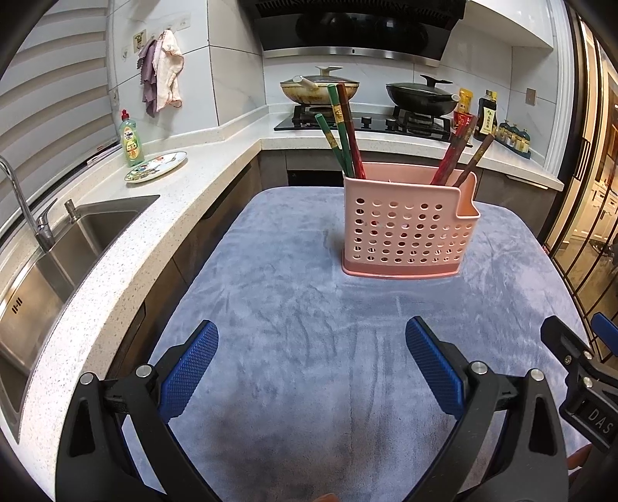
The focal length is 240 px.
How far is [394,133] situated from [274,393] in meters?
0.83

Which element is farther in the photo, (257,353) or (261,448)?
(257,353)

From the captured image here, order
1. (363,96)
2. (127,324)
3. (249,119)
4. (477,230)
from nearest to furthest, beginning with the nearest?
(127,324)
(477,230)
(249,119)
(363,96)

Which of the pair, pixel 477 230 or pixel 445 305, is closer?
pixel 445 305

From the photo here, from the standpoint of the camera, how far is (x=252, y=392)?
212mm

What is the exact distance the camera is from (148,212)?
37.1 centimetres

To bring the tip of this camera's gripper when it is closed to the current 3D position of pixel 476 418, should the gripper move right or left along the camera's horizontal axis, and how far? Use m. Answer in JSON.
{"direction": "right", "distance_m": 0.047}

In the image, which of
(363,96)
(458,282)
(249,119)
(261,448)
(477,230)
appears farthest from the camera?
(363,96)

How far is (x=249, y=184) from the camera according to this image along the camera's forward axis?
0.68 m

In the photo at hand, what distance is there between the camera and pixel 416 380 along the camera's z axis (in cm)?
20.8

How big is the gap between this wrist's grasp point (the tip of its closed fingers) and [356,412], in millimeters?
146

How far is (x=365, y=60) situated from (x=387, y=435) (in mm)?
1364

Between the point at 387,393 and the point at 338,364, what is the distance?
6.3 centimetres

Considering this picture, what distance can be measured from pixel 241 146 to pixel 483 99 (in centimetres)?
106.4

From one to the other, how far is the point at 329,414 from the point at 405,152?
726mm

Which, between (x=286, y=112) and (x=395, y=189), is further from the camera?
(x=286, y=112)

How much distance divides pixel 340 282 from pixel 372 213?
0.11 meters

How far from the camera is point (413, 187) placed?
0.23m

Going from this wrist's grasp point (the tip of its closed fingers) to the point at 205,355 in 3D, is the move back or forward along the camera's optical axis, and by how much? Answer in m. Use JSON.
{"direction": "back", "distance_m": 0.034}

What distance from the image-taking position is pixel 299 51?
2.828 ft

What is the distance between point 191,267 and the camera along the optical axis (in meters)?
0.42

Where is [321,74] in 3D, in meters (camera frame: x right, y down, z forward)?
(0.046, -0.685, 0.738)

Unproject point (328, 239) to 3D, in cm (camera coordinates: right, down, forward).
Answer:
(3.0, -1.8, 39.4)

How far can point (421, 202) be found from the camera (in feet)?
0.80

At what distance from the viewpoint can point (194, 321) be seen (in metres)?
0.28

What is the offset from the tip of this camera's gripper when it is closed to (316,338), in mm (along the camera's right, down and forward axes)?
(8, 66, 131)

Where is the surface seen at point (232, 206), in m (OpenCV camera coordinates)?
(-0.194, -0.112, 0.568)
